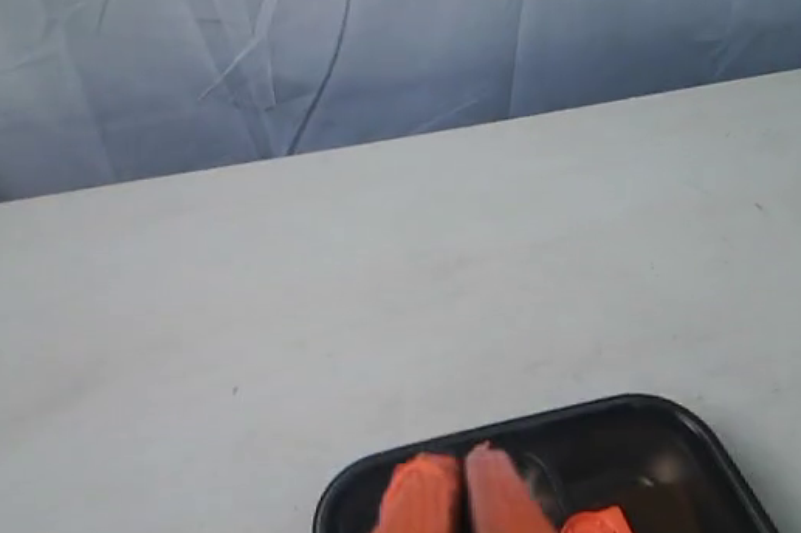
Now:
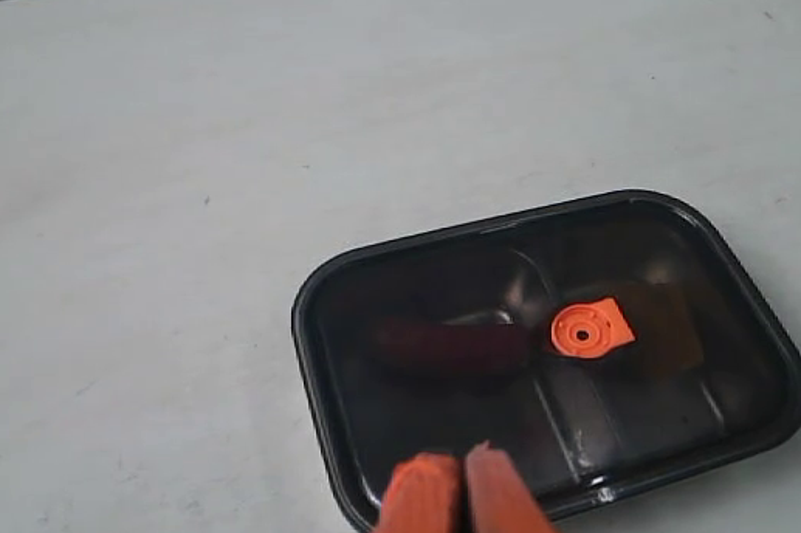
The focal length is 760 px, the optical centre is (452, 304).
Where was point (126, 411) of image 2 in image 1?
out of view
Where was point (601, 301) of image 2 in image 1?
[607, 509]
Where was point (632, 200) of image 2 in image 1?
[634, 405]
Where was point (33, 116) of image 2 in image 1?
[81, 308]
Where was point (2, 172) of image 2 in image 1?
[49, 363]
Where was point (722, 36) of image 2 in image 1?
[715, 227]
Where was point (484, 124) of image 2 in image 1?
[495, 313]
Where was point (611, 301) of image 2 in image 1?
[616, 509]
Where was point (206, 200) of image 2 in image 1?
[236, 389]
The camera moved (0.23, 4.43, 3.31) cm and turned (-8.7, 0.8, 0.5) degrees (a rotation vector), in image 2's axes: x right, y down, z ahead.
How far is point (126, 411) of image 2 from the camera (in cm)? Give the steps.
Match in image 1: out of view, so can't triangulate
Estimated depth: about 38.8 cm
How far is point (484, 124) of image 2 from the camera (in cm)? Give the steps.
Match in image 1: (495, 313)
Lens distortion: small
Without the rotation = (495, 313) rotated by (8.7, -0.8, -0.5) degrees = (484, 197)
Shift in y = 197 - 124 = 73 px
Pixels from centre = 197 - 304 = -107 px
Depth = (focal length * move down - pixels from centre * move ahead) / shift = (760 * 4.43 - (-107) * 3.31) / 73 = (3366.8 - (-354.17)) / 73 = 3720.97 / 73 = 51.0 cm
